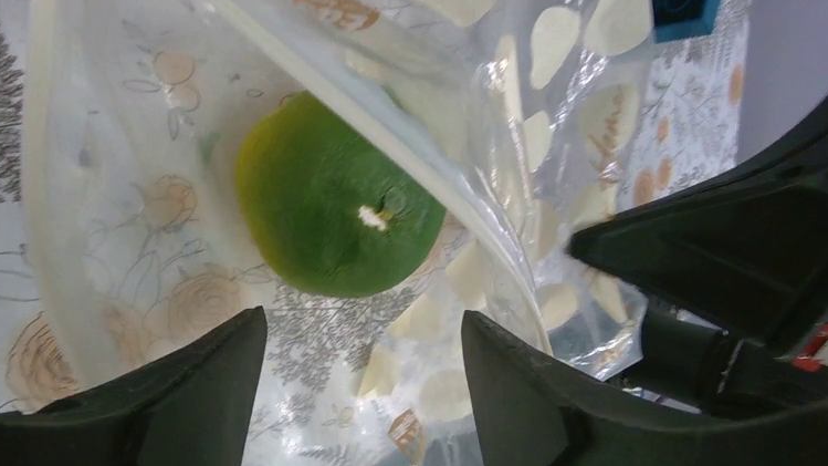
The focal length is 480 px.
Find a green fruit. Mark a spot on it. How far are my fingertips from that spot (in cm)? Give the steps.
Where the fingertips would meet: pixel (361, 322), depth ≈ 14.9 cm
Green fruit: pixel (339, 207), depth ≈ 15.2 cm
Forward = object depth - fingertip depth = 15.2 - 14.9 = 0.3 cm
Right of the fingertips ≈ -0.7 cm
Down from the fingertips ≈ -3.6 cm
Straight-line distance = √(forward² + right² + down²) = √(0.3² + (-0.7)² + (-3.6)²) = 3.7 cm
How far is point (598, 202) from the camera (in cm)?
21.7
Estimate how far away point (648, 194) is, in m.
0.396
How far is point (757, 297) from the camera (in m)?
0.181
